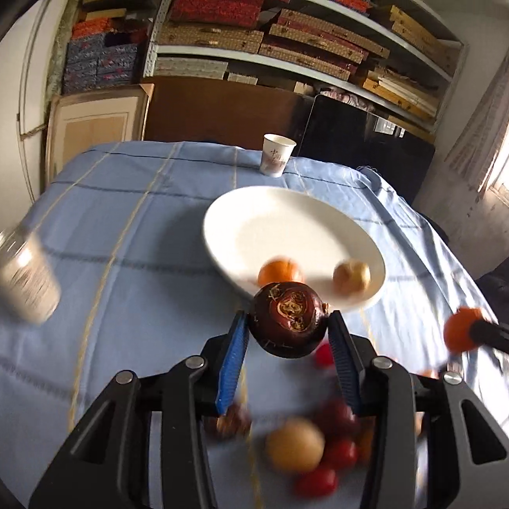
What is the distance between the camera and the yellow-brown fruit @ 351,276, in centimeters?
approx. 27.6 cm
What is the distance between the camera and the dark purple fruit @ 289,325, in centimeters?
approx. 11.3 cm
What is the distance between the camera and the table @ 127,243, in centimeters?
approx. 26.1 cm
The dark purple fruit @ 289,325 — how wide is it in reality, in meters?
approx. 0.040 m
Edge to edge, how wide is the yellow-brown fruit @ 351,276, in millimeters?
approx. 47 mm
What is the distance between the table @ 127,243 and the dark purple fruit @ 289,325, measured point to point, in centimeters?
approx. 26.0 cm
